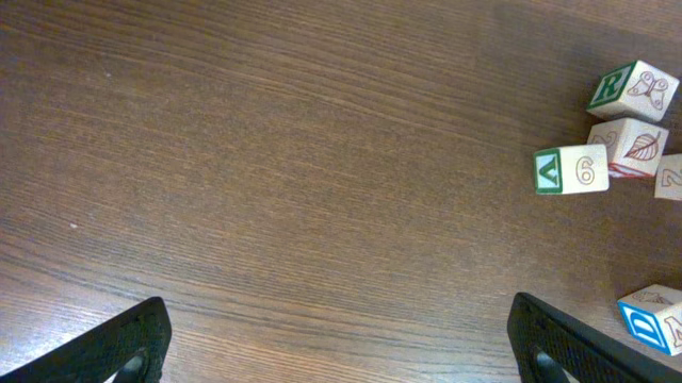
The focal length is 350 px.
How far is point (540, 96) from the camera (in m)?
0.250
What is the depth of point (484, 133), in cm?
24.9
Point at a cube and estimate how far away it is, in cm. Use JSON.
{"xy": [635, 89], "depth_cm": 22.0}
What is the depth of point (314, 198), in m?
0.245
